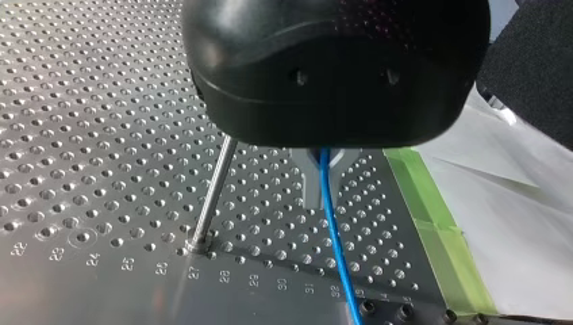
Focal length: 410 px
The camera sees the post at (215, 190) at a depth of 247 mm.
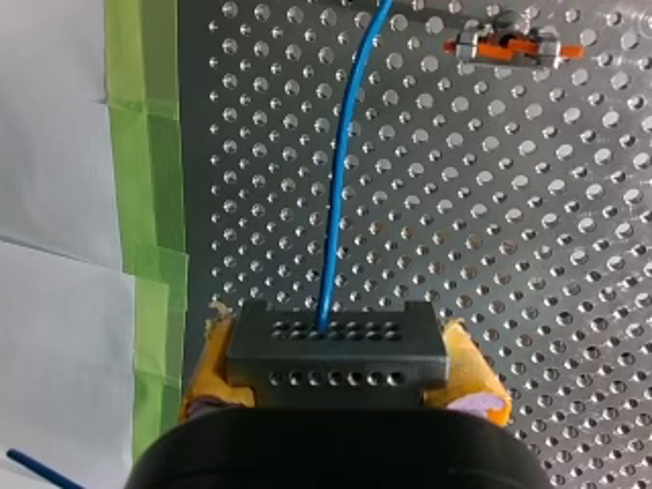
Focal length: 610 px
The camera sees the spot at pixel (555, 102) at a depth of 337 mm.
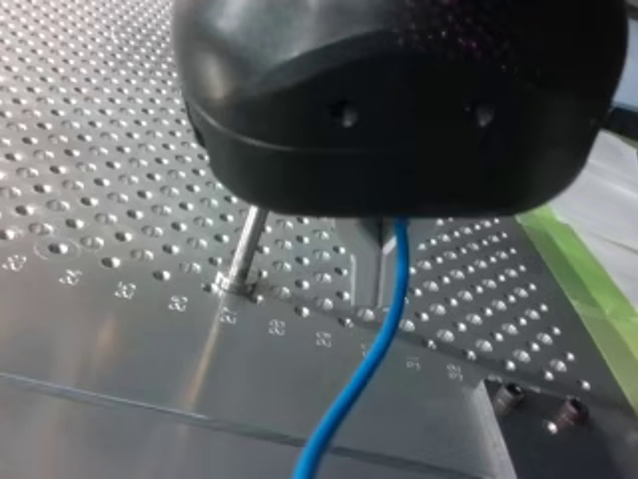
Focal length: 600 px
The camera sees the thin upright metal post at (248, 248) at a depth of 251 mm.
